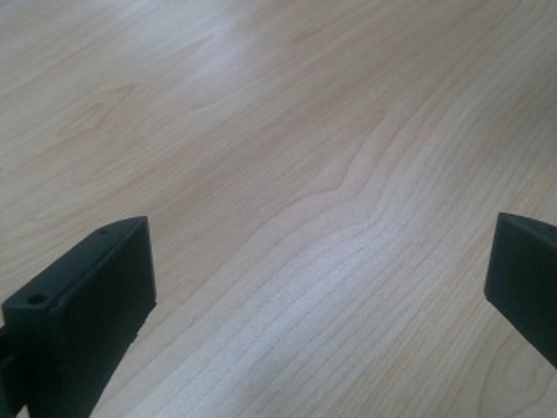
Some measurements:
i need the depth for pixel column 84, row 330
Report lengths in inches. approx. 2.6 in
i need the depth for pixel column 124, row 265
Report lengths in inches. approx. 3.2 in
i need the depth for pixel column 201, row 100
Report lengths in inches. approx. 10.0 in
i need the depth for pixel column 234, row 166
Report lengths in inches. approx. 8.9 in
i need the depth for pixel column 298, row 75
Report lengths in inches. approx. 10.2 in
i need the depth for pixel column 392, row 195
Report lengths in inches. approx. 8.2 in
